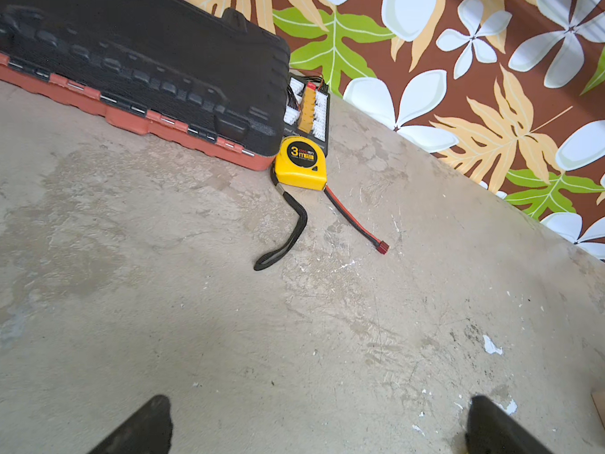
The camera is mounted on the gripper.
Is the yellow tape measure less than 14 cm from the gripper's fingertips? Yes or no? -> No.
